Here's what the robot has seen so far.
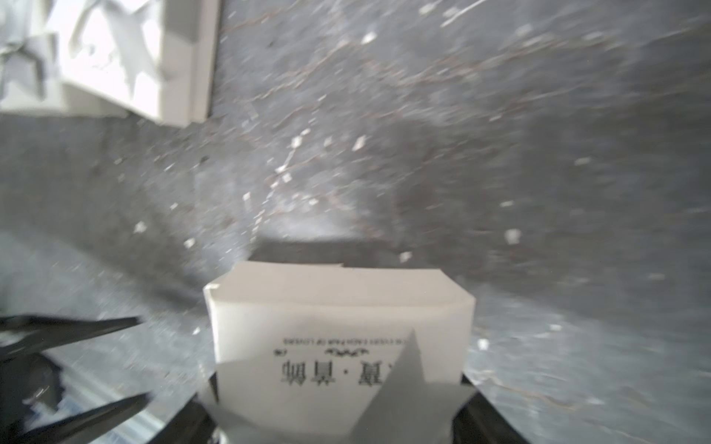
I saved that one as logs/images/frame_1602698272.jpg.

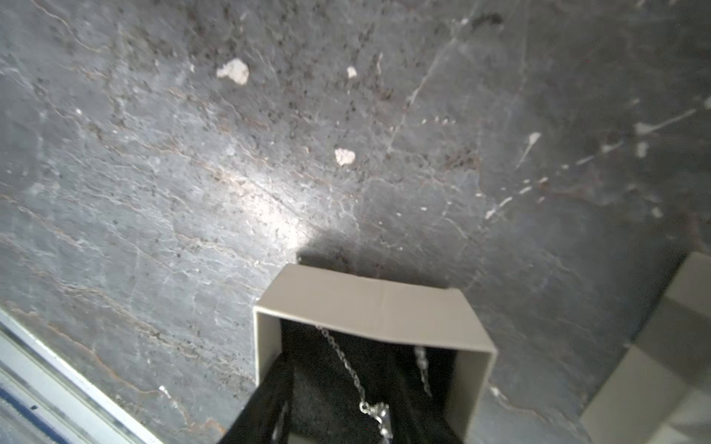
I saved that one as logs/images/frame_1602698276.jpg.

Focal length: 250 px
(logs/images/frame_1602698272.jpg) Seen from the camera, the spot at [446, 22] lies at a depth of 11cm.
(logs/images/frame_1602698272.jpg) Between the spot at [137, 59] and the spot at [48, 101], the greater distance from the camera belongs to the spot at [48, 101].
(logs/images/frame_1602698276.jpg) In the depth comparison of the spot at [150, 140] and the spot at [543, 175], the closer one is the spot at [543, 175].
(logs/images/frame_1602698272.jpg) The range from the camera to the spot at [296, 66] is 13cm.
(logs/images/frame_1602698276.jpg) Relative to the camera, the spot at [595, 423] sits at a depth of 10cm.
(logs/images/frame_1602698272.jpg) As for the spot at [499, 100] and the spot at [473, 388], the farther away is the spot at [499, 100].
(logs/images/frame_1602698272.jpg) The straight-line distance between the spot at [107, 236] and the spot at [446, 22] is 28cm.
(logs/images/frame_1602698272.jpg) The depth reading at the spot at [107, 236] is 21cm.
